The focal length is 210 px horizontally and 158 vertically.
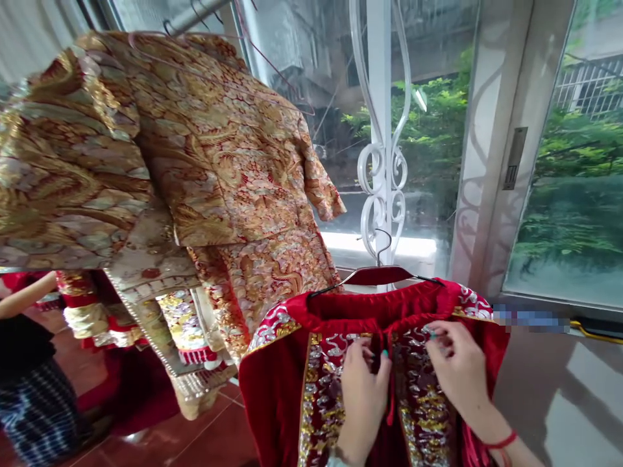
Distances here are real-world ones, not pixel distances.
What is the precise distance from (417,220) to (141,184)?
0.65 m

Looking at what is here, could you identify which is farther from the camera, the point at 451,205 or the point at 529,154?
the point at 451,205

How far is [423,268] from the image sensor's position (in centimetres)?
70.3

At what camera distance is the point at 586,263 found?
1.364 feet

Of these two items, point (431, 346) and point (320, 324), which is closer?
point (431, 346)

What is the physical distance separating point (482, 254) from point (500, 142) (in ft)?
1.33

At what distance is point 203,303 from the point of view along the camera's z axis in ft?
1.95

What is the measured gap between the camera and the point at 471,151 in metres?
0.45

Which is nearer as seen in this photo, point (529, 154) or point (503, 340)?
point (503, 340)

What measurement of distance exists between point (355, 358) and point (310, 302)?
0.447ft

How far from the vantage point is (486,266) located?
1.790 feet

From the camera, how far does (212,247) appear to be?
49.2 cm

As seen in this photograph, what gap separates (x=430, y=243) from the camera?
116.9 cm

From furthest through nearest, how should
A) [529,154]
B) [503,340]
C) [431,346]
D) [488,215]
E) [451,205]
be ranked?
1. [451,205]
2. [488,215]
3. [529,154]
4. [503,340]
5. [431,346]

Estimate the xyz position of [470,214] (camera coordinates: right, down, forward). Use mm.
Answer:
(457, -71, 516)

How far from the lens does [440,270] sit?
2.140 feet

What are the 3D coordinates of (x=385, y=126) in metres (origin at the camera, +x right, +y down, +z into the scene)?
(0.115, -0.222, 0.302)

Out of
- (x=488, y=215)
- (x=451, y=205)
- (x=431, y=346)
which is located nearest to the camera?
(x=431, y=346)

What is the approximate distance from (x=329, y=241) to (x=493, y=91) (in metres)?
0.75

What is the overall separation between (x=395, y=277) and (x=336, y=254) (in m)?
0.52

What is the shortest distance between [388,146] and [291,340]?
48.1 cm

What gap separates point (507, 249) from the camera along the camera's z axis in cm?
49.3

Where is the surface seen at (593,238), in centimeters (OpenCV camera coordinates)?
(250.9, 5.9, 134.5)
